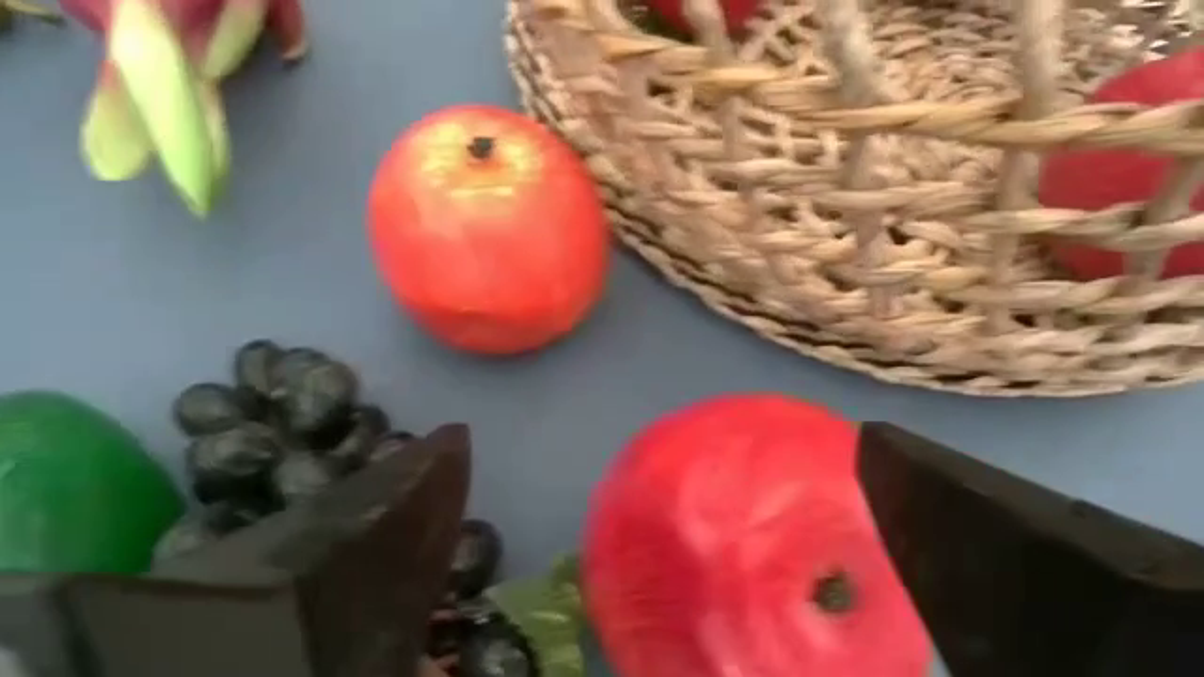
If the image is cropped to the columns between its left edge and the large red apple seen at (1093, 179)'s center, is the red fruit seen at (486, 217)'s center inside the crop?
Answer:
yes
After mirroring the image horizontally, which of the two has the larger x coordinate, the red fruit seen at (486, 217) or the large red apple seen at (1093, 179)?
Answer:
the red fruit
